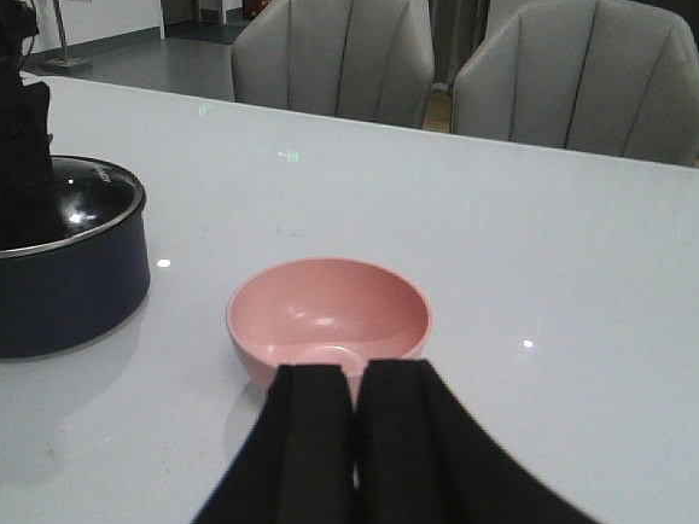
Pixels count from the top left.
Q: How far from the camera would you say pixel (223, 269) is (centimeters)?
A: Pixel (223, 269) sits about 54.0 centimeters away.
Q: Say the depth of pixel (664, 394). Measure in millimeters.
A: Maybe 429 millimeters.
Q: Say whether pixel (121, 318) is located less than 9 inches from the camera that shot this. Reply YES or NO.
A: NO.
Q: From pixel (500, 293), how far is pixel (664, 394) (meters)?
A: The distance is about 0.149 meters.
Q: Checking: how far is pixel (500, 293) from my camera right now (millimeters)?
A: Close to 531 millimeters.
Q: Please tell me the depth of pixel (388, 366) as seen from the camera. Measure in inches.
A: It's roughly 4.5 inches from the lens.
